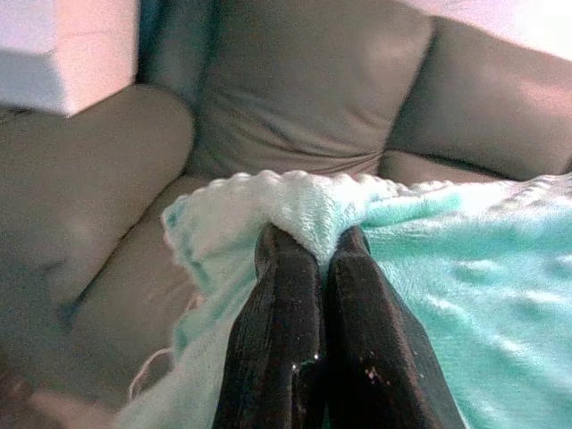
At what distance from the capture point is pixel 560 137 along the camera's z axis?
95.0 cm

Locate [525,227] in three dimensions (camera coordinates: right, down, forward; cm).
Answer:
(8.2, 0.5, 12.3)

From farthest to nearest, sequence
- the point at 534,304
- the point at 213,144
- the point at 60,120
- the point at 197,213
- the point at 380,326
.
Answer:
the point at 213,144 → the point at 60,120 → the point at 197,213 → the point at 534,304 → the point at 380,326

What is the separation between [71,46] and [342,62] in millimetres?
568

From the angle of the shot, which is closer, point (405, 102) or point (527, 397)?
point (527, 397)

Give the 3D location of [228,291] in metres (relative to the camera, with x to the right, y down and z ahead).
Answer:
(-0.019, 0.025, 0.116)

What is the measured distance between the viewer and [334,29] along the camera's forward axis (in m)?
0.853

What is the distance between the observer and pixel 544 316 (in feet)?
0.348

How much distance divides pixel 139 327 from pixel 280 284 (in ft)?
1.769

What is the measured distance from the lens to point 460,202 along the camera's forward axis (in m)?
0.125

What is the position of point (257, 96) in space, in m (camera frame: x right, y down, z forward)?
(-0.071, -0.288, 0.879)

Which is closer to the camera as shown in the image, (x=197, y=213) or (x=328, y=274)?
(x=328, y=274)

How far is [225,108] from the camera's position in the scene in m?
0.898

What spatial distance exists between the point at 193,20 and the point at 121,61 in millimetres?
221

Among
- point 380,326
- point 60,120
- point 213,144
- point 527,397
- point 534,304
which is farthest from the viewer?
point 213,144

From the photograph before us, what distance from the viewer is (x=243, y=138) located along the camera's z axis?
0.897 meters

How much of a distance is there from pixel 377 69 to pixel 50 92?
0.699m

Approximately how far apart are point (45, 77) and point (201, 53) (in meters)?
0.425

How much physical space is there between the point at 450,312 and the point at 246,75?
868 millimetres

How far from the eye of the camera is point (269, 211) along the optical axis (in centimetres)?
9.6

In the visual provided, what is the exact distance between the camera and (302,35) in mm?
848

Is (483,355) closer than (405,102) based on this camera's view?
Yes

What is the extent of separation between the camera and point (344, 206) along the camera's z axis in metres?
0.094
